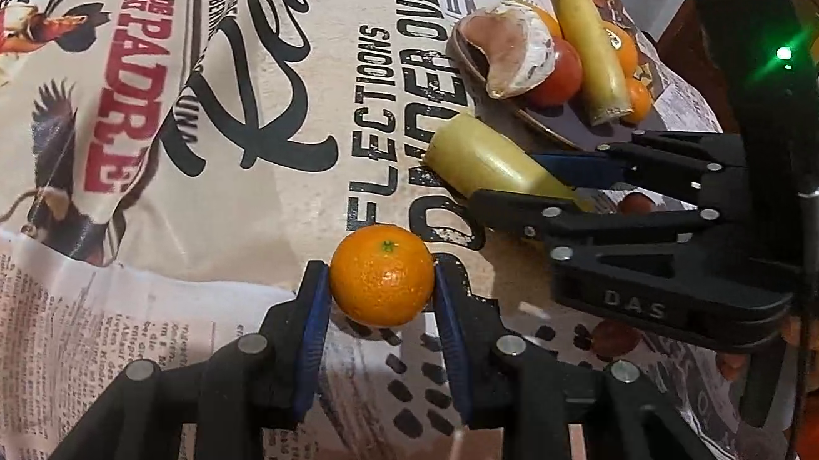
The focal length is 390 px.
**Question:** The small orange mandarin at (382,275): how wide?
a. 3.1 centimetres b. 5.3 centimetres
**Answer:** a

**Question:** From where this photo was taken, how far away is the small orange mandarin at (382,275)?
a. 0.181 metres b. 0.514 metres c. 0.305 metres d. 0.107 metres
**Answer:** d

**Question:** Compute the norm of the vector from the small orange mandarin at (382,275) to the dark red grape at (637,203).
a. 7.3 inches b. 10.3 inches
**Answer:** a

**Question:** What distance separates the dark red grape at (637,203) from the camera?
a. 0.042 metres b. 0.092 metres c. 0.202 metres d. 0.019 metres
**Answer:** c

